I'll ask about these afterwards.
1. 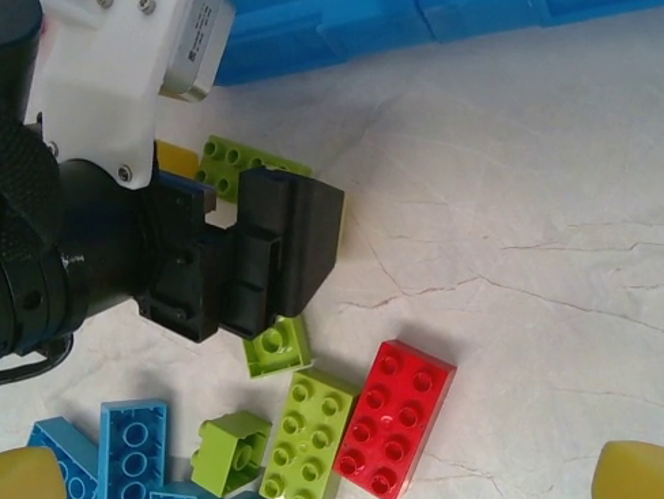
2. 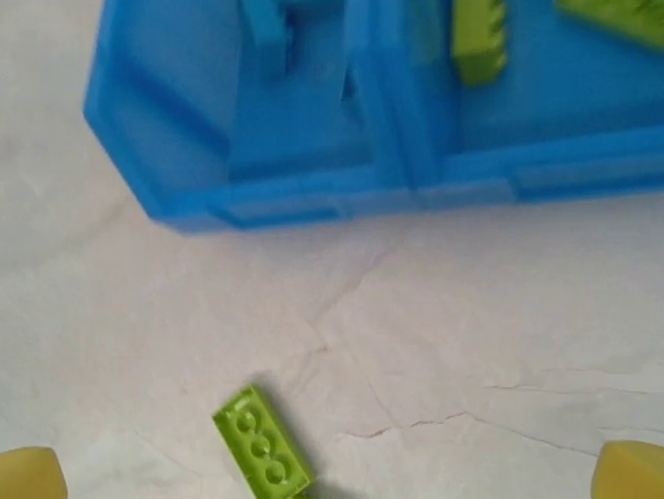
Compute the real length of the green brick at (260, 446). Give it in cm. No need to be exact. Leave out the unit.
6
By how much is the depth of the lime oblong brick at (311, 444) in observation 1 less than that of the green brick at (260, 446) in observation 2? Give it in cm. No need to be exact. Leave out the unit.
5
